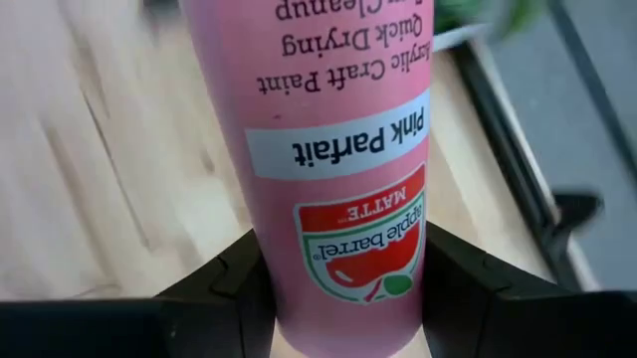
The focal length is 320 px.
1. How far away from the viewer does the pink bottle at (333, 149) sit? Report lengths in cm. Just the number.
5.8
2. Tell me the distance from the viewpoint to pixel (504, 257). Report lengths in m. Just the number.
0.336
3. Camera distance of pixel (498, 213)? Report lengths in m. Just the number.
0.340
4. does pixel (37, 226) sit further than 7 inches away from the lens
yes
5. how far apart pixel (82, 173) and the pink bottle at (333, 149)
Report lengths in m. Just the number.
0.331
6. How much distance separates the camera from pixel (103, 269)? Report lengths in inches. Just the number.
11.7
